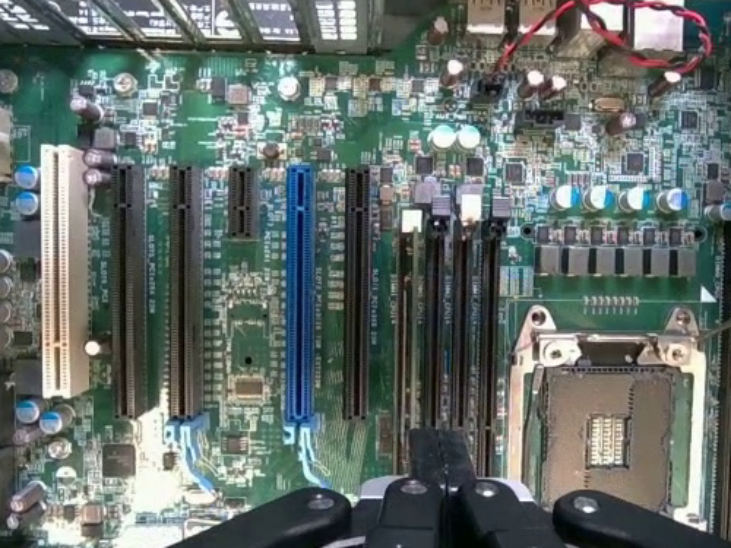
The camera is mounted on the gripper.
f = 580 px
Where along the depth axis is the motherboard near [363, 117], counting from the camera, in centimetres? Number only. 21.2
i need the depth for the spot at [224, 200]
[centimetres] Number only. 21.3
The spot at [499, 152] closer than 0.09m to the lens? No.
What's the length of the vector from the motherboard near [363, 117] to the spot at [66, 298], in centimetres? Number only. 12.1
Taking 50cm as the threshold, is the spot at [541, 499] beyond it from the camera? No.
